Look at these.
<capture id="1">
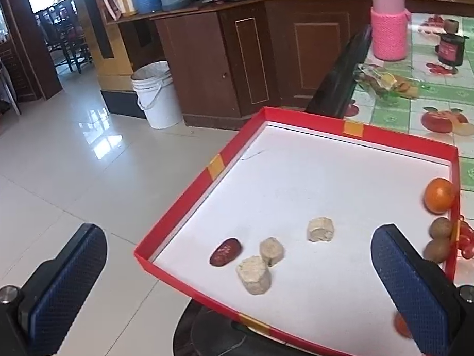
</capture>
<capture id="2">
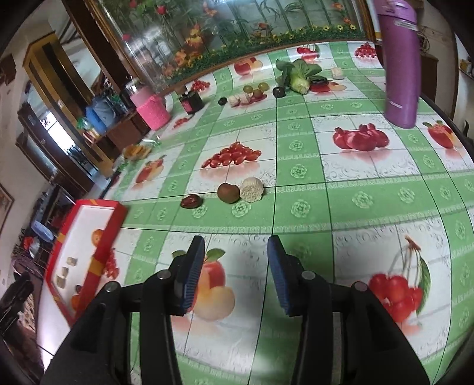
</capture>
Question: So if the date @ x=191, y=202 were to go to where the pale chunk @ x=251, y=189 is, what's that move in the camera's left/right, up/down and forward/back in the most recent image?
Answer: 7 cm right, 1 cm up, 3 cm back

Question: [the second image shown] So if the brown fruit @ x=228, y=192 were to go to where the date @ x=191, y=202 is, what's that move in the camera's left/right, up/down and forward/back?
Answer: 5 cm left, 1 cm down, 2 cm forward

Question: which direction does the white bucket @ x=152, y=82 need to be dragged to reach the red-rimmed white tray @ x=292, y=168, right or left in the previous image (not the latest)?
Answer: right

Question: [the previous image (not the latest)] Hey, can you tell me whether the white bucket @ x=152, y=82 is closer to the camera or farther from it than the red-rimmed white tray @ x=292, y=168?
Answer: farther

